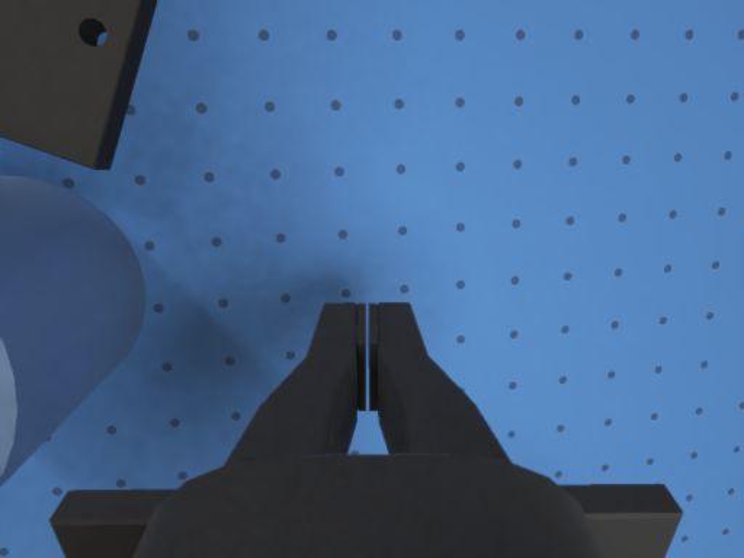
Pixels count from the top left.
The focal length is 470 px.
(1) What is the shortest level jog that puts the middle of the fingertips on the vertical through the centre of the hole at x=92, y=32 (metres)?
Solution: 0.108m
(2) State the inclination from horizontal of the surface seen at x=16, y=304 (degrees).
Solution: 90 degrees
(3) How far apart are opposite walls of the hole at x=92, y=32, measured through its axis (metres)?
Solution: 0.007m
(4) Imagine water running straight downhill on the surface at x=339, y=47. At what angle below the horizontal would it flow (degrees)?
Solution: 0 degrees
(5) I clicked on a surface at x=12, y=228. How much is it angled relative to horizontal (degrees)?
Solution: 90 degrees
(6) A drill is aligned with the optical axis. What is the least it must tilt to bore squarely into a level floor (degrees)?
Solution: 15 degrees
